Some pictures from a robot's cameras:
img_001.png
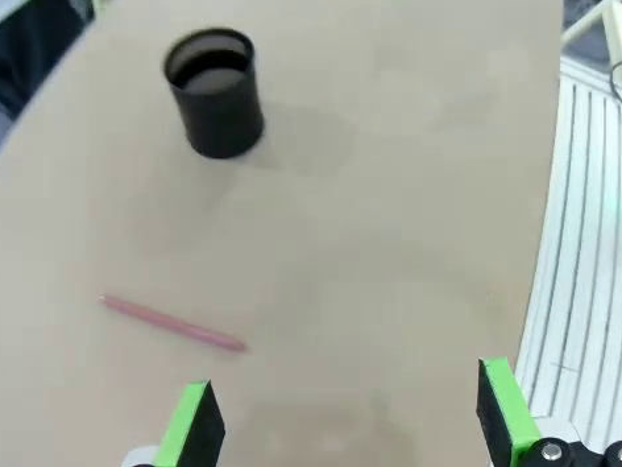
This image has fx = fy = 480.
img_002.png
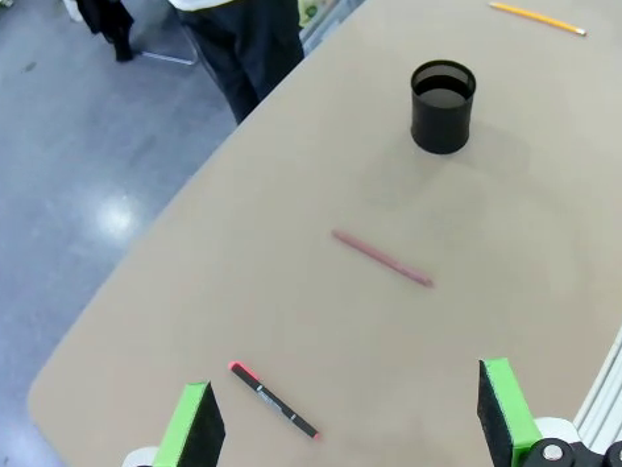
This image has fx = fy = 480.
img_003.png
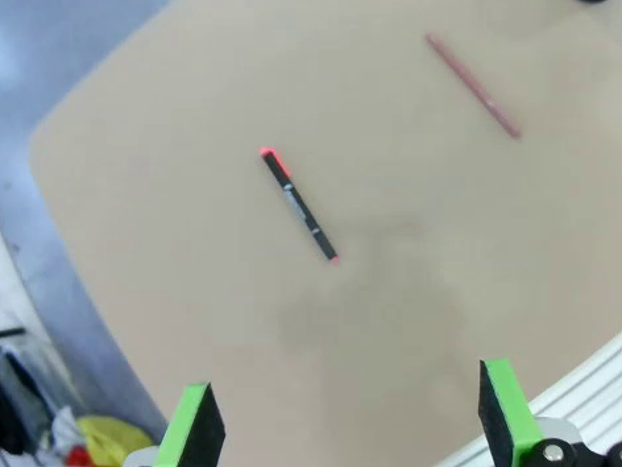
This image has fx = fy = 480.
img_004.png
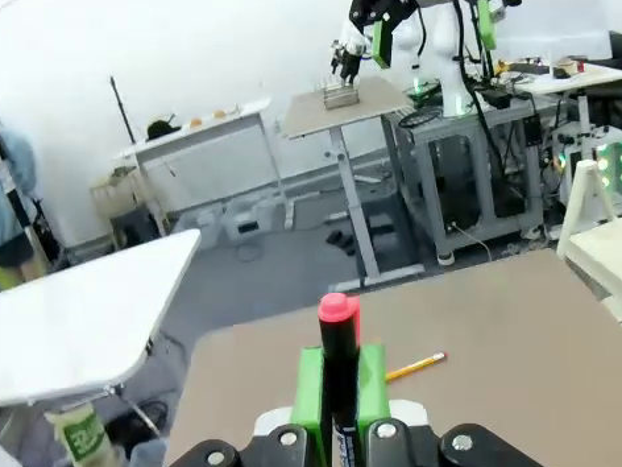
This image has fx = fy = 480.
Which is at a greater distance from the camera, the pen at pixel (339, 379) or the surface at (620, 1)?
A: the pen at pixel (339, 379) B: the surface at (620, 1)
B

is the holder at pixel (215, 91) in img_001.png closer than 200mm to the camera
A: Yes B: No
B

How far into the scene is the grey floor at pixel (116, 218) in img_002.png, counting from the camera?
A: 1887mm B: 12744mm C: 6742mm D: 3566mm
A

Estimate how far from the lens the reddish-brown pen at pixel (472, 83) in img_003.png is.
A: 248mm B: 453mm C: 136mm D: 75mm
B

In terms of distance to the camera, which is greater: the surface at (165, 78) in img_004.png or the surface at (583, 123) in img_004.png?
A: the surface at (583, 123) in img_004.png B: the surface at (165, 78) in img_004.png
B

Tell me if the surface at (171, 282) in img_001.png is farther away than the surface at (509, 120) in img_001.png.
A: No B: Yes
A

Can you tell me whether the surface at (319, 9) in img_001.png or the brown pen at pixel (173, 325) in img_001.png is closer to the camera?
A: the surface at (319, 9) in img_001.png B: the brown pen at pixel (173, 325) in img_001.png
B

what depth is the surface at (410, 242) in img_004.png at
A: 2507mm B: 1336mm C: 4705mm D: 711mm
A

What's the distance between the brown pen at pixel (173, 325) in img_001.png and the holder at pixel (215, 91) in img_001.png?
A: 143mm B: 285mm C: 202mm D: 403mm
C

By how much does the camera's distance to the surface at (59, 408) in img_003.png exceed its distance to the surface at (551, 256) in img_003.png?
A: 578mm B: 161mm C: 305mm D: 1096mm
D

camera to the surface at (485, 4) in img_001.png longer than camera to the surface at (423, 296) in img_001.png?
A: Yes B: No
A

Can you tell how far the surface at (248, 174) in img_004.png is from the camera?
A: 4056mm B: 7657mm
A

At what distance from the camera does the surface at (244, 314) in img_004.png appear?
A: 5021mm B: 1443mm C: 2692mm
C

